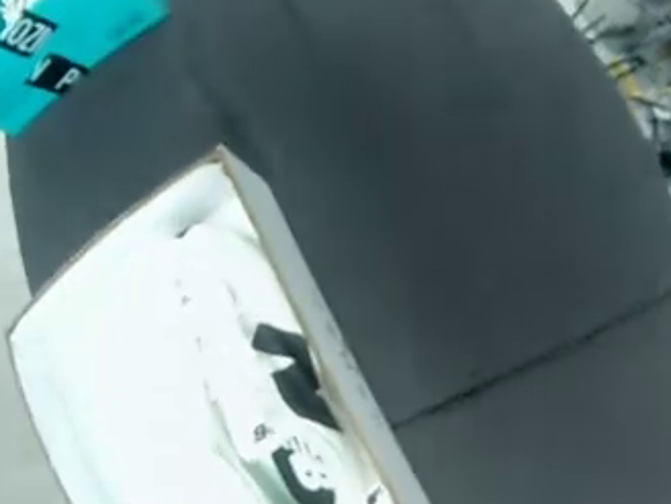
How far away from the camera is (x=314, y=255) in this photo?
1.280 feet

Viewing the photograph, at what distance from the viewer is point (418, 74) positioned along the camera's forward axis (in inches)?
15.77

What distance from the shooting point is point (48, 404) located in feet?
1.072

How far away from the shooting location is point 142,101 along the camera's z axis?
456mm

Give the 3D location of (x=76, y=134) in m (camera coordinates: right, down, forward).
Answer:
(-0.333, -0.168, 0.471)

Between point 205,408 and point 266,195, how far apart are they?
7.38 inches

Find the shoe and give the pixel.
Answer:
[281, 447]

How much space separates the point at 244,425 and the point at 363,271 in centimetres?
16.6

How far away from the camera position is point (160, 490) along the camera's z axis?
0.948 feet

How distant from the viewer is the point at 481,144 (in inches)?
14.94

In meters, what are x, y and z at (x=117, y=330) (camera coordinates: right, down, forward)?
(-0.176, 0.052, 0.311)

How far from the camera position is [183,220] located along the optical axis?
36.9 cm

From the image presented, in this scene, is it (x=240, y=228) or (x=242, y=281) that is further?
(x=240, y=228)

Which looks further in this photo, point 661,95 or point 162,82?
point 661,95

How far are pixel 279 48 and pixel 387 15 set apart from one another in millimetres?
117

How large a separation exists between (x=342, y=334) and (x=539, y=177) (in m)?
0.231

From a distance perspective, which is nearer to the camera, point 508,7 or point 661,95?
point 508,7

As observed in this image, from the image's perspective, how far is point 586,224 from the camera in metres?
0.353
